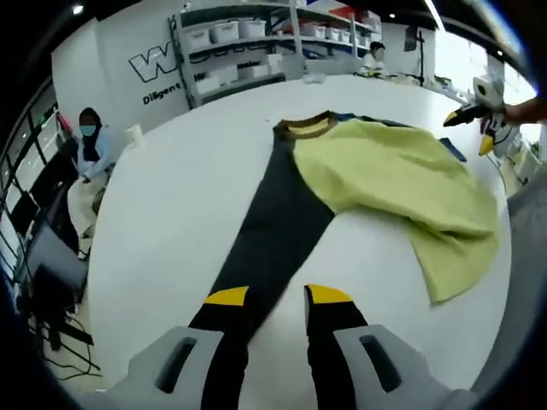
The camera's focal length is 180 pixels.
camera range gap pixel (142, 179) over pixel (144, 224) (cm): 10.3
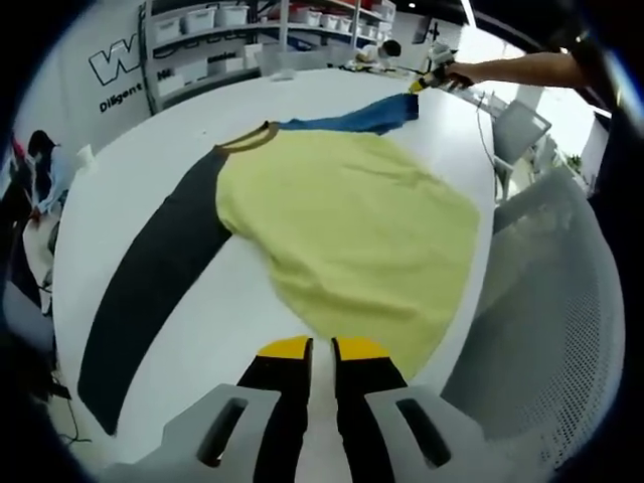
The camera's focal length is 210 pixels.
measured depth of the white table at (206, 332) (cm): 15.3
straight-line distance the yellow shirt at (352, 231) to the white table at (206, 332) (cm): 17.7
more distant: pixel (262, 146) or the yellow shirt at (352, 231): pixel (262, 146)
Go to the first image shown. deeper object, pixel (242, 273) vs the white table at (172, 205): white table at (172, 205)
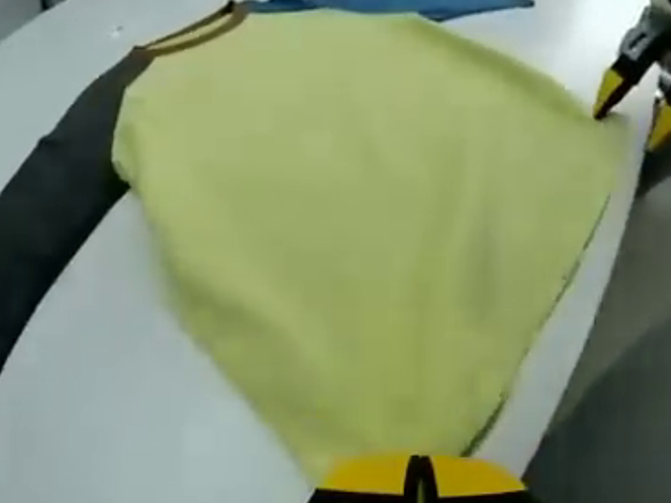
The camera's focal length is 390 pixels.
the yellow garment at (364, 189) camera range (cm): 20.8
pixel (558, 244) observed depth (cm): 18.9
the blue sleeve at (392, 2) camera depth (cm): 39.7
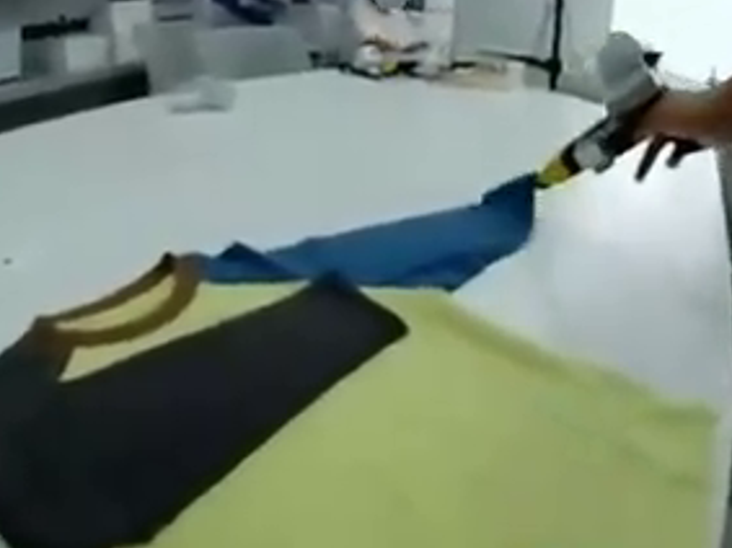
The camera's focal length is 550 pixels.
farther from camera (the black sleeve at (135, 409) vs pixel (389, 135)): pixel (389, 135)
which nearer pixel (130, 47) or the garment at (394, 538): garment at (394, 538)
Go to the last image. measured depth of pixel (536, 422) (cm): 31.8
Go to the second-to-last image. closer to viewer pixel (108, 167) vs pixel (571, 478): pixel (571, 478)
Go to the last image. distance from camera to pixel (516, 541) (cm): 24.0
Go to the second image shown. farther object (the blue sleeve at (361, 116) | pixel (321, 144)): blue sleeve at (361, 116)
